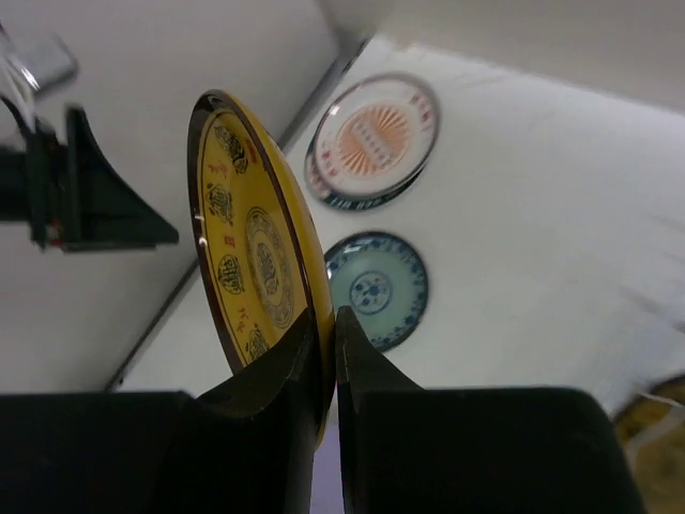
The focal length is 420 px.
Query: Find the distance between point 109,390 and the camera.
Result: Approx. 68.5 centimeters
Query: Find the distance between point 407,66 and the camera.
Result: Approx. 59.6 centimeters
Query: Find the distance between point 352,140 and the camera.
Result: Approx. 58.1 centimeters
Query: Find the distance between point 651,230 and the camera.
Result: Approx. 40.3 centimeters
Query: Find the distance between point 410,341 and the camera.
Result: Approx. 46.1 centimeters
Query: Find the distance between point 552,383 and the camera.
Result: Approx. 39.3 centimeters
Query: From where this photo was taken, how far away is point 465,493?
Result: Approx. 2.9 centimeters
